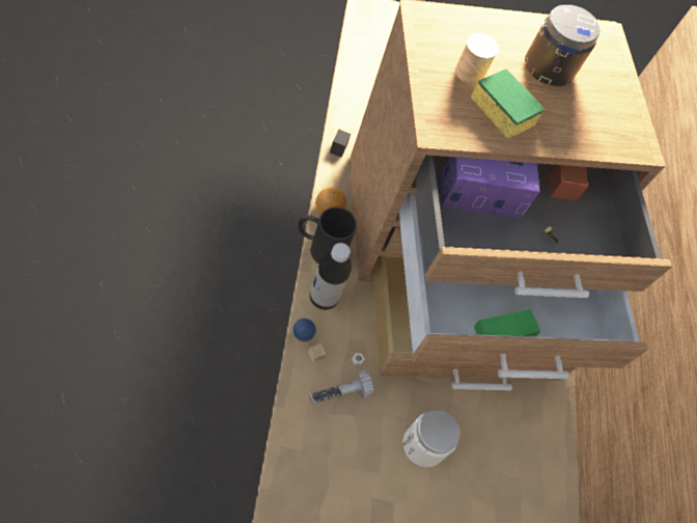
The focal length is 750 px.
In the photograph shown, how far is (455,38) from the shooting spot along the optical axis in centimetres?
122.2

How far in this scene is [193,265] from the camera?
2.451 metres

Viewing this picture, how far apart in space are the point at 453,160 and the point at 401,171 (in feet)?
0.276

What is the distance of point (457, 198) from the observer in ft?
3.788

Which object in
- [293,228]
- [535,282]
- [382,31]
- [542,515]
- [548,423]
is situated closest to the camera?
[535,282]

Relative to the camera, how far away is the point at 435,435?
1.234m

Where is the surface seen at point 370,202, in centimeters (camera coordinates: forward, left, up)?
(138.4, -4.1, 10.8)

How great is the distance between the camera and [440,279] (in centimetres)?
110.2

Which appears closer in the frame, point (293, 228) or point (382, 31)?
point (382, 31)

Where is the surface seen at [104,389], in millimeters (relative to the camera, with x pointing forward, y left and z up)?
(2194, 726, -381)

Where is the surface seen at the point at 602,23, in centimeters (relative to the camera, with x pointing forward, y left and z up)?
(131.0, -43.8, 41.1)

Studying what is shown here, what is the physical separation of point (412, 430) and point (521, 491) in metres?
0.233

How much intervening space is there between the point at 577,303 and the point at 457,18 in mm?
513

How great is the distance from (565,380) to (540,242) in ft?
1.255

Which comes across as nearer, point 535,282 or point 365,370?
point 535,282

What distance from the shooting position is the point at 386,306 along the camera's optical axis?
4.410 ft

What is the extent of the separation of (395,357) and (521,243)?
291 mm

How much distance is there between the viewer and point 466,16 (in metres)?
1.253

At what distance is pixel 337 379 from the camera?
134.9 cm

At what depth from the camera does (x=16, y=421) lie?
82.65 inches

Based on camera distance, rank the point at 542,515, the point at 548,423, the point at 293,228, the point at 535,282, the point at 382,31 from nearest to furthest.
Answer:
the point at 535,282 < the point at 542,515 < the point at 548,423 < the point at 382,31 < the point at 293,228

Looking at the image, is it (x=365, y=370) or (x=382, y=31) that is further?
(x=382, y=31)

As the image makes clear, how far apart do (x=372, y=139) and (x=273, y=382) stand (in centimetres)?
113.0
